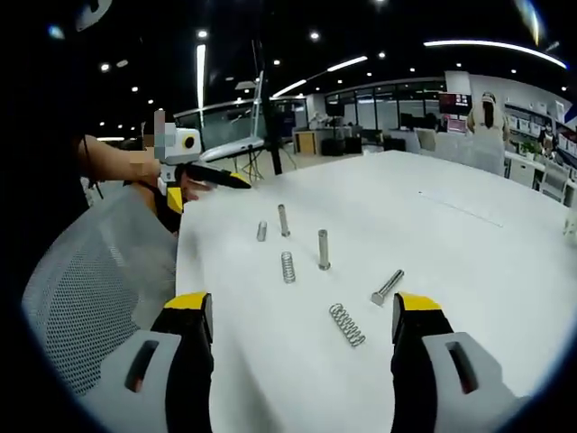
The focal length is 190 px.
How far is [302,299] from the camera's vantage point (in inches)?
8.36

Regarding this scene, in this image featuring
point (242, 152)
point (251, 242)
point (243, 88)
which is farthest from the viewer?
point (243, 88)

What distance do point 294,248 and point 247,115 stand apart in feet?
18.621

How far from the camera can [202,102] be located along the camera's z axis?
4.491 meters

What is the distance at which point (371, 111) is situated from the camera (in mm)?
4883

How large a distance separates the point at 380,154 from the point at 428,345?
1.115m

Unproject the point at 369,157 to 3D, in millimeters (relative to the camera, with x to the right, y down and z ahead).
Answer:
(393, -296, 943)

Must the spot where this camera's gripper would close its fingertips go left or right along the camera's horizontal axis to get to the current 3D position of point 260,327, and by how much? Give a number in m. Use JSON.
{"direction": "left", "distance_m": 0.043}

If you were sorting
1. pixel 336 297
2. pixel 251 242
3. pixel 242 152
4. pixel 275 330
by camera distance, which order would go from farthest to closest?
1. pixel 242 152
2. pixel 251 242
3. pixel 336 297
4. pixel 275 330

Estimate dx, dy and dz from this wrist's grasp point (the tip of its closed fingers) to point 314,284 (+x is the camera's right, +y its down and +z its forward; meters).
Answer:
(0.020, 0.030, 0.107)

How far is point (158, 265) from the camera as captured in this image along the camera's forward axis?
268mm

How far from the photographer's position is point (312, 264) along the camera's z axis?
0.883 feet

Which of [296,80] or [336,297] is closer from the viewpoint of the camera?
[336,297]

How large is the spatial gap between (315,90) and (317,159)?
102.57 inches

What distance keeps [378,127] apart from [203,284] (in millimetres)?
5986

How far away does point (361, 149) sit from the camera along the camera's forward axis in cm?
504.0

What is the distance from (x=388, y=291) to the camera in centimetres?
19.6

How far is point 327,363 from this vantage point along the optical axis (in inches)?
5.24

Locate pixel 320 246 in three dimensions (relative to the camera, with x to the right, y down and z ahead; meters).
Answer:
(0.032, 0.044, 0.246)

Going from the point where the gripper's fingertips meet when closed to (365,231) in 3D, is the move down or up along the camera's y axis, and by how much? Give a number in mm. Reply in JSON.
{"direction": "up", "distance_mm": 28}

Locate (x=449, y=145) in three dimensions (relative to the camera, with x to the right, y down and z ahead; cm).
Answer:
(89.8, -39.1, 79.7)

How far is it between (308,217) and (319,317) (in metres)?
0.241

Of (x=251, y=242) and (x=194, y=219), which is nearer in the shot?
(x=251, y=242)

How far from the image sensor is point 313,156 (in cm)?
502.6

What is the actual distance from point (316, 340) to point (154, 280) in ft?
0.864

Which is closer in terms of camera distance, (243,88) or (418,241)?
(418,241)

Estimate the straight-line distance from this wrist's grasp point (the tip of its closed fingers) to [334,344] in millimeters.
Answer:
79
